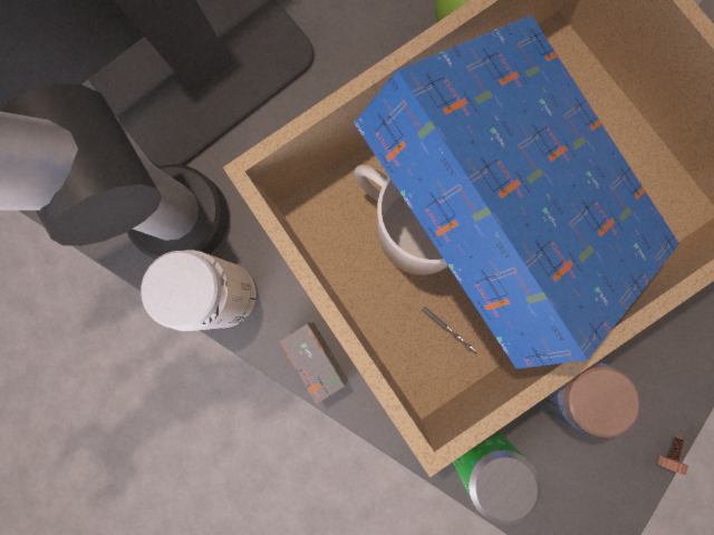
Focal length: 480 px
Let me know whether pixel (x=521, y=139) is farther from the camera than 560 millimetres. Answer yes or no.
no
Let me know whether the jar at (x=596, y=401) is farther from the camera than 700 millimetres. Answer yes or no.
no
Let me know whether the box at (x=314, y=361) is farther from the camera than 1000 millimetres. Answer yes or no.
no
